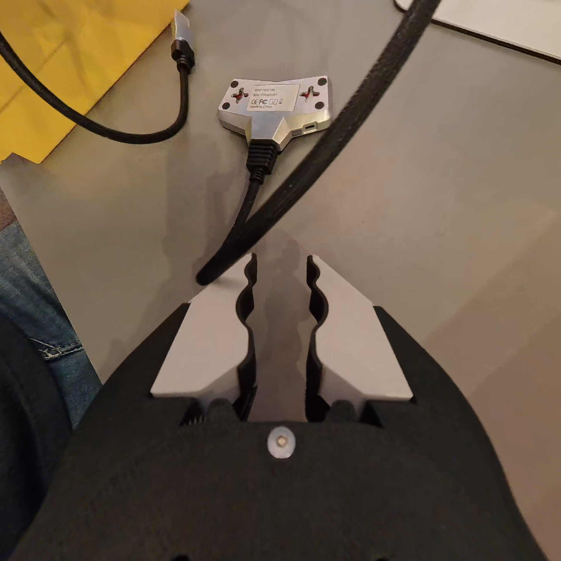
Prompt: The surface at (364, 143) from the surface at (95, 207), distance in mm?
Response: 268mm

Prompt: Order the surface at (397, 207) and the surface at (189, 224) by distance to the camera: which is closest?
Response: The surface at (397, 207) is closer to the camera.

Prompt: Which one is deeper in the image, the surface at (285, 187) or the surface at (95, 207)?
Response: The surface at (95, 207).

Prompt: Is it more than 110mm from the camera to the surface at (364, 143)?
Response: Yes.

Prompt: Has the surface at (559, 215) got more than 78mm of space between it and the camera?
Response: Yes.

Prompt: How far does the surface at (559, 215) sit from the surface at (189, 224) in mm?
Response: I get 262mm.

